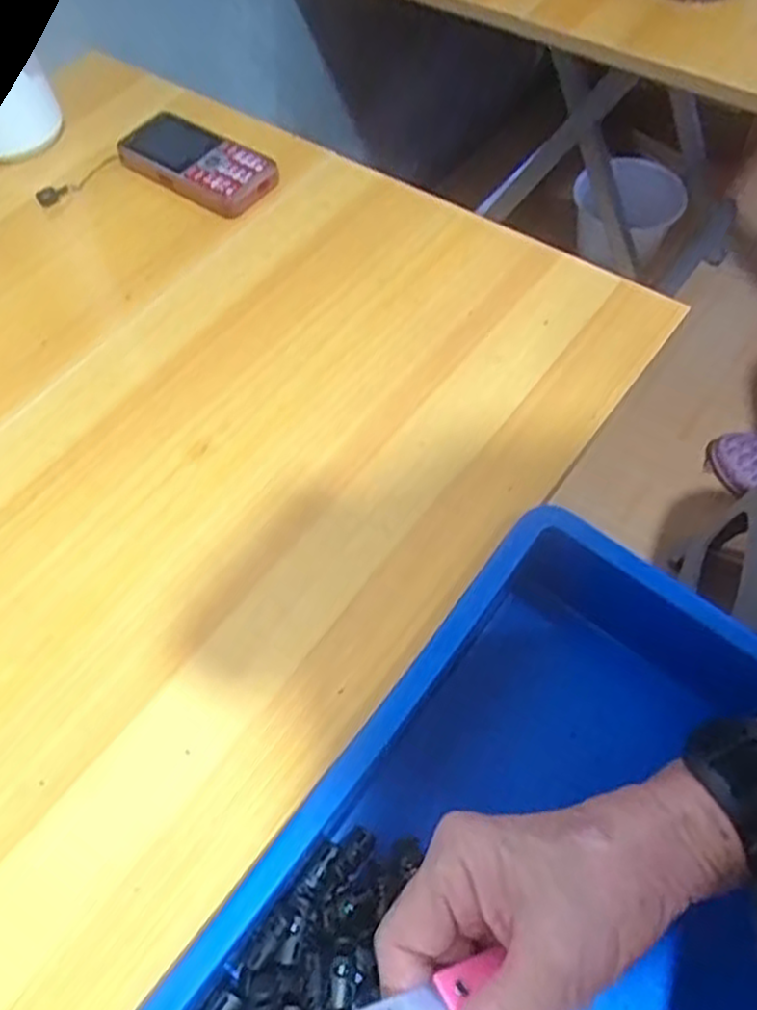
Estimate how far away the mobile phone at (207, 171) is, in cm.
56.6
